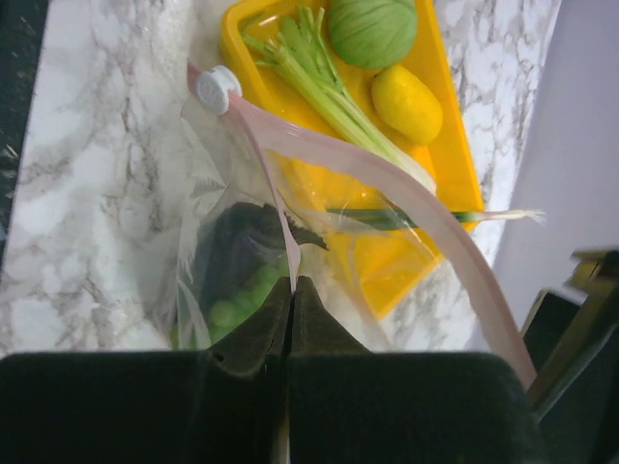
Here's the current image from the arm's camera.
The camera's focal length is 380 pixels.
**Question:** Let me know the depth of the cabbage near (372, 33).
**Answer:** It's roughly 37.1 centimetres from the lens.

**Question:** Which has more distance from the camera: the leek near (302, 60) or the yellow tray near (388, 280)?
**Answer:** The yellow tray is deeper.

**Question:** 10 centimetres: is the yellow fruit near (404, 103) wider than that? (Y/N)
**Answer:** N.

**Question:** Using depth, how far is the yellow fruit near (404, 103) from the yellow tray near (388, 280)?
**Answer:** Straight line: 22.4 centimetres.

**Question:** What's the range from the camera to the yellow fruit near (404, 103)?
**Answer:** 44.4 centimetres.

